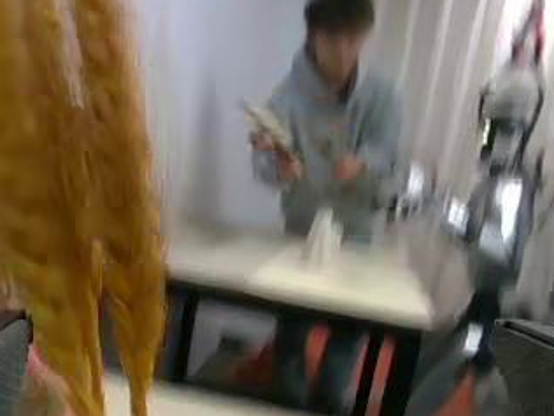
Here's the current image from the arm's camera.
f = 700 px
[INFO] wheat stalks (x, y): (48,220)
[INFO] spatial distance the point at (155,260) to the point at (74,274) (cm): 3.1
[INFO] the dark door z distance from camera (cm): Not visible
